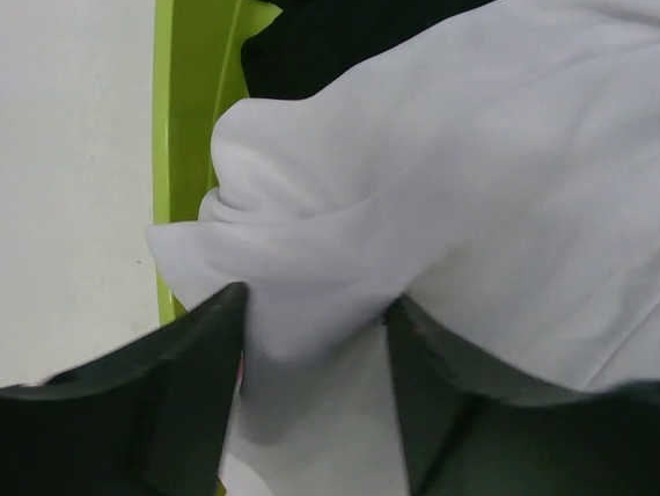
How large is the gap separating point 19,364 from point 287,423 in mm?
285

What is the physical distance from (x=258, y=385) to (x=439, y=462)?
0.077 m

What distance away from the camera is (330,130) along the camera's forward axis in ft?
0.483

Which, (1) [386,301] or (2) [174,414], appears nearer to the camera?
(2) [174,414]

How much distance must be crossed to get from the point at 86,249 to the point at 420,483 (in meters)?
0.291

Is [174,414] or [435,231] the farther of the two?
[435,231]

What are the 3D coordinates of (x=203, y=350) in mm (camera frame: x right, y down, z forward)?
(-27, 22, 98)

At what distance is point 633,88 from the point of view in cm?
14.4

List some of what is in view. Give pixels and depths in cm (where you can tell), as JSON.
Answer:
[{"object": "white t-shirt", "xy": [484, 169], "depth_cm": 14.0}, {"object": "green basket", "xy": [189, 100]}]

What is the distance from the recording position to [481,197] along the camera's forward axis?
0.141 meters

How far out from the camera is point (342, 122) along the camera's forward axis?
0.147 m

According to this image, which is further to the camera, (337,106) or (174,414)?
(337,106)

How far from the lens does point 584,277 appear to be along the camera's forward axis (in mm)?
149

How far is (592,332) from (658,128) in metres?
0.071

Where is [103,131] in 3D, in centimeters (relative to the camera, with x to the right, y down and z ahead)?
(-14.7, -7.6, 29.3)

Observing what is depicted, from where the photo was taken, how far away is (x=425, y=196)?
139 mm

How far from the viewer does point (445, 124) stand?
0.141 meters

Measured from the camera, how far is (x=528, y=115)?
139 mm
